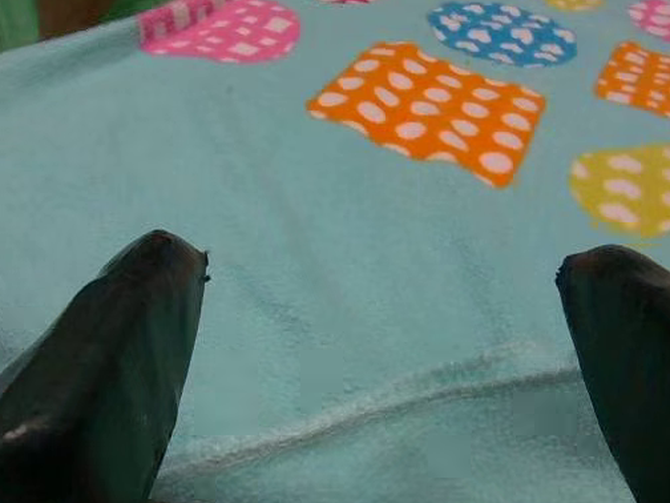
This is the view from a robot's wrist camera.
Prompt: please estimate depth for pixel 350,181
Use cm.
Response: 28.7 cm

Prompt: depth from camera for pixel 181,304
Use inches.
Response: 3.5 in

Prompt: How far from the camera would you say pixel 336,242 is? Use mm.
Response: 253 mm

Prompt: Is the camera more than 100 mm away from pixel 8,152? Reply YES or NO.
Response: YES

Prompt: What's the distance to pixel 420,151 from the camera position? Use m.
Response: 0.317 m

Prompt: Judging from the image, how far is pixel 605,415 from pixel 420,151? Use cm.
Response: 24.5 cm

